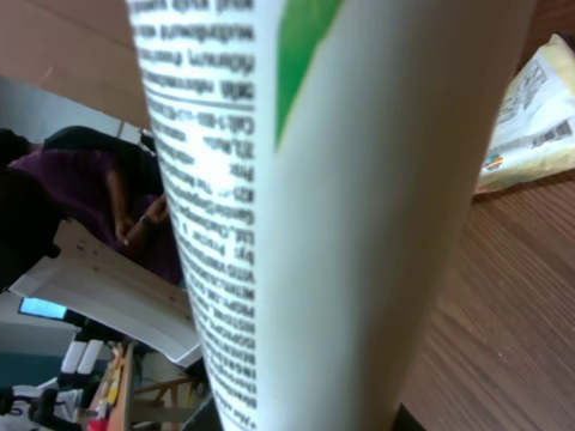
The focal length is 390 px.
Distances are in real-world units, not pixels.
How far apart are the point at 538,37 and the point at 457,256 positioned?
0.22 m

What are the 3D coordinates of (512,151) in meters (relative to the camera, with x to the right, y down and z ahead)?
(0.176, -0.050, 0.295)

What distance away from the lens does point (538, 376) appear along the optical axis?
0.28 meters

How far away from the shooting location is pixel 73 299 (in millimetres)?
358

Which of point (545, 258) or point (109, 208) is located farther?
point (109, 208)

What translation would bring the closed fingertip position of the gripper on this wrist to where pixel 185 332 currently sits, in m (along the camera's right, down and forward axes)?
(-0.113, 0.091, 0.325)

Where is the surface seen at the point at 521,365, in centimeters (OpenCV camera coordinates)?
(18.0, 11.6, 28.9)

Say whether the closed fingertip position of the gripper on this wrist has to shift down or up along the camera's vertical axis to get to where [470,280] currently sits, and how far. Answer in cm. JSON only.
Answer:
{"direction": "down", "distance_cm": 2.5}

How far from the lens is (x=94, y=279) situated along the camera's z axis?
35.3cm

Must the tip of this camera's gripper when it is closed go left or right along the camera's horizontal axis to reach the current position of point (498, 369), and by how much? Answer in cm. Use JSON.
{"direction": "right", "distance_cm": 16.6}

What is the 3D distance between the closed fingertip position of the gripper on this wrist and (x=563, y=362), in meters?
0.27

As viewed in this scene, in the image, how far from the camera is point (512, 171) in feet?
0.97

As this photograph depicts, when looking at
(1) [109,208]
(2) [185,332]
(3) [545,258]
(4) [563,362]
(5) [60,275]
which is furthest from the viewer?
(1) [109,208]

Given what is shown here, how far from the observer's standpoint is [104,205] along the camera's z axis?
5.209 feet

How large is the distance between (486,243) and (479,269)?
0.03m

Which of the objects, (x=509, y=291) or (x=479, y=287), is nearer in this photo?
(x=509, y=291)

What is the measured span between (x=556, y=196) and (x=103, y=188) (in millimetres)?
1634

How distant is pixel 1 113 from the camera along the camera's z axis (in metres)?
2.99

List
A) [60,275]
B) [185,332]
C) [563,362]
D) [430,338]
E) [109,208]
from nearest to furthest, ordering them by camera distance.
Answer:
[563,362] → [60,275] → [430,338] → [185,332] → [109,208]

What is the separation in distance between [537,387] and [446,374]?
0.263 feet

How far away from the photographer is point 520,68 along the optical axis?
0.36 metres

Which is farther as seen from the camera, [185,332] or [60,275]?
[185,332]

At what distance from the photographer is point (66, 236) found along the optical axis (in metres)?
0.34

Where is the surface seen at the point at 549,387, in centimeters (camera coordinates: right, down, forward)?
(18.8, 12.4, 26.9)

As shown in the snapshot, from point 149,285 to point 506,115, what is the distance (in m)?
0.37

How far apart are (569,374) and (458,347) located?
0.09 meters

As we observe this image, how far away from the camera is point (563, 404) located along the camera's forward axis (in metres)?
0.26
